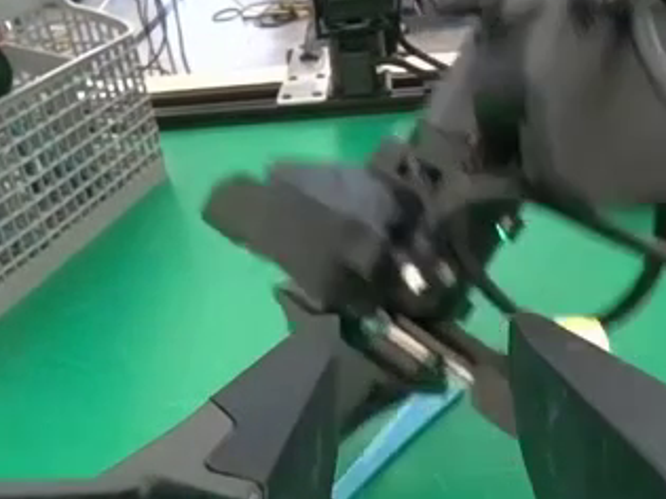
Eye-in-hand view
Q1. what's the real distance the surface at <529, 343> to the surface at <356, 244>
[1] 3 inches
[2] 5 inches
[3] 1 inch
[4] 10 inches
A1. [2] 5 inches

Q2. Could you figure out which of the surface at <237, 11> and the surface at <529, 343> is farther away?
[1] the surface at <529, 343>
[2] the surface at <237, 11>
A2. [2] the surface at <237, 11>

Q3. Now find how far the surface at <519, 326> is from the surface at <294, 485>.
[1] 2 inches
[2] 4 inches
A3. [1] 2 inches

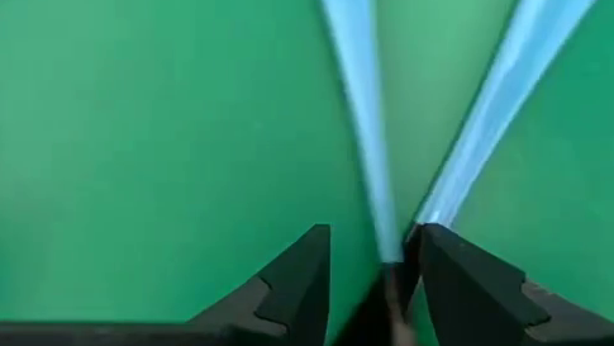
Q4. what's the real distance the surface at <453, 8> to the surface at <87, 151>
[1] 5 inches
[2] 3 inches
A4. [1] 5 inches

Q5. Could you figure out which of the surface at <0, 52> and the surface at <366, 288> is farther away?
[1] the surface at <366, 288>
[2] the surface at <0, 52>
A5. [2] the surface at <0, 52>

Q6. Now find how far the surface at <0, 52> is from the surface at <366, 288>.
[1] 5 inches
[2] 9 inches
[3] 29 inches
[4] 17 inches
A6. [1] 5 inches

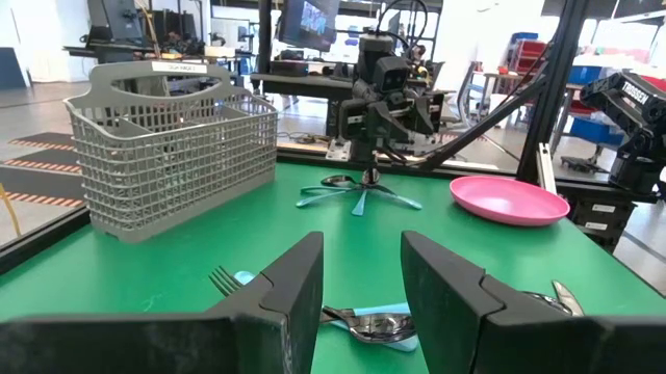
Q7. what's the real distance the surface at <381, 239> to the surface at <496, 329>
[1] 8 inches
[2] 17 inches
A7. [2] 17 inches

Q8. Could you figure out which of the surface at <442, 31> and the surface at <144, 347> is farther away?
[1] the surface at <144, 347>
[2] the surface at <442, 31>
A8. [2] the surface at <442, 31>

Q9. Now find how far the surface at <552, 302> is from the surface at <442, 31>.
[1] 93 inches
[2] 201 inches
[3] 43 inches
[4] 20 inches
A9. [2] 201 inches

